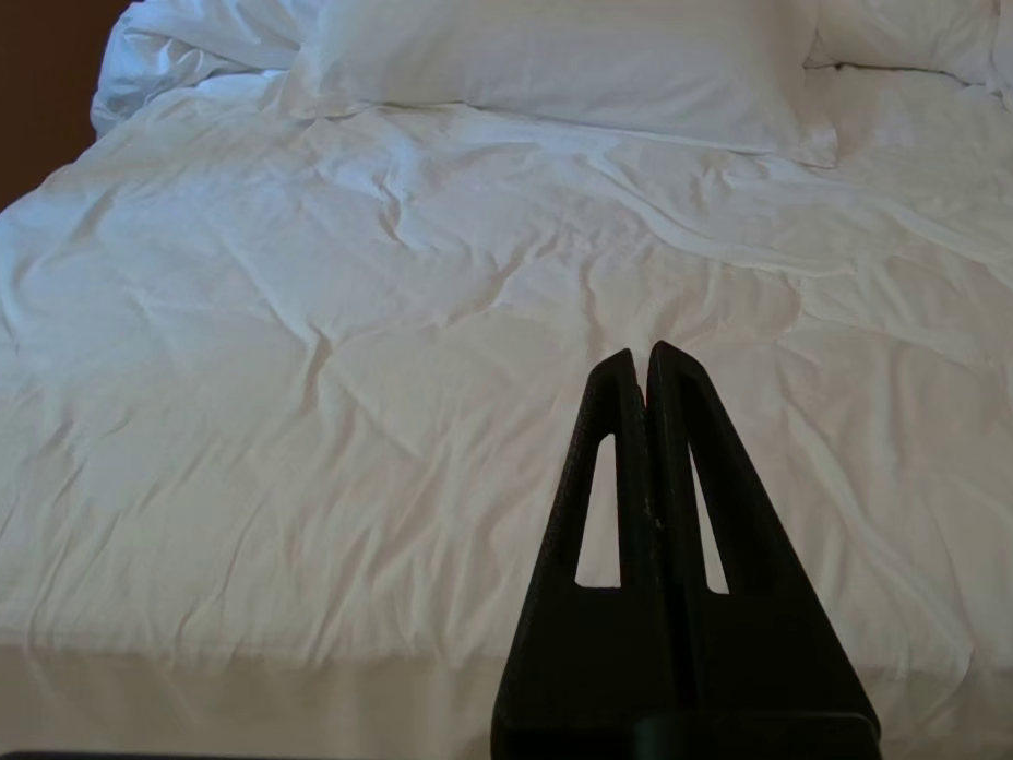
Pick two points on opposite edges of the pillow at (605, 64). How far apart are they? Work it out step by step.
Actual size ≈ 73.9 cm
Endpoints: (309, 37), (804, 83)
Size in pixels = √((804 − 309)² + (83 − 37)²) = 497 px
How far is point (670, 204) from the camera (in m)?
0.83
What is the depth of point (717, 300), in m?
0.68
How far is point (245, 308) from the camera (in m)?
0.69
